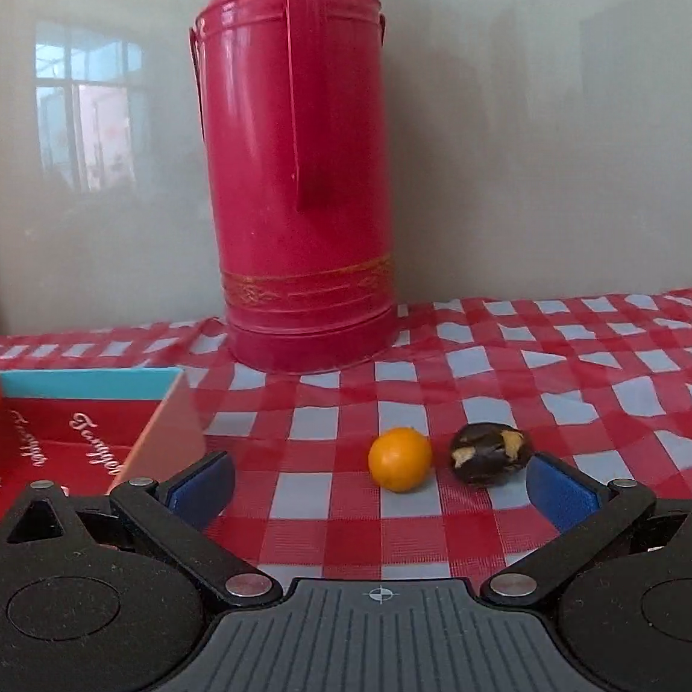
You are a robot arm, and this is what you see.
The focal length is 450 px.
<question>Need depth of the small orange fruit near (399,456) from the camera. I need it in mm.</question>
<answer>218 millimetres from the camera.</answer>
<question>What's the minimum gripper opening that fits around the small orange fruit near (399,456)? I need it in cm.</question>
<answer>About 3 centimetres, judging by the image.</answer>
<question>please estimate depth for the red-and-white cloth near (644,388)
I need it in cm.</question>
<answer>About 28 centimetres.</answer>
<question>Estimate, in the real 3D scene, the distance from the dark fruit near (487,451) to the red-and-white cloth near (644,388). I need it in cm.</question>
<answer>It comes to 16 centimetres.</answer>
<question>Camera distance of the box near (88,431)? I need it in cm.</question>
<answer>Estimated at 25 centimetres.</answer>
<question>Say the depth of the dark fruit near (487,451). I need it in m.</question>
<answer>0.21 metres from the camera.</answer>
